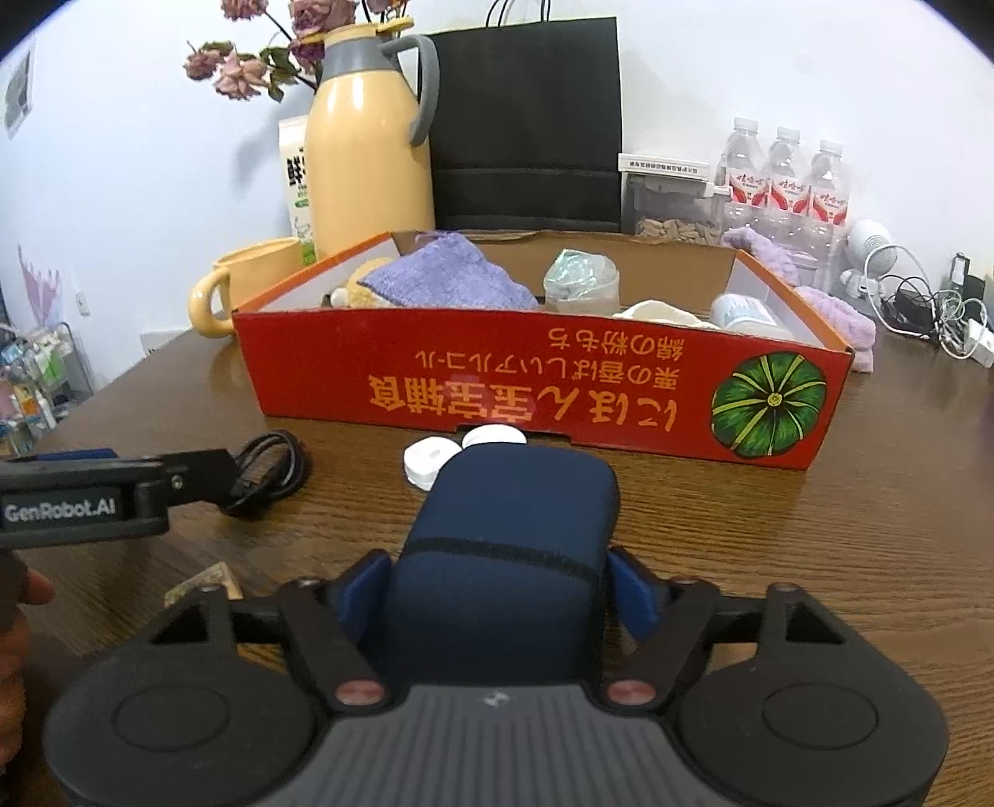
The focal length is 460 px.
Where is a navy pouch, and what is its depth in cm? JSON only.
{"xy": [495, 592], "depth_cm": 10.8}
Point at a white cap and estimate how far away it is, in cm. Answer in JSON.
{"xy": [426, 458], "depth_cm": 21.1}
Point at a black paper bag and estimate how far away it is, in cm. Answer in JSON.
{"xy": [526, 130], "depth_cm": 45.0}
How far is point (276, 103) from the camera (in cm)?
57.3
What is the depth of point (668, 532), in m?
0.18
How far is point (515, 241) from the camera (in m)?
0.38
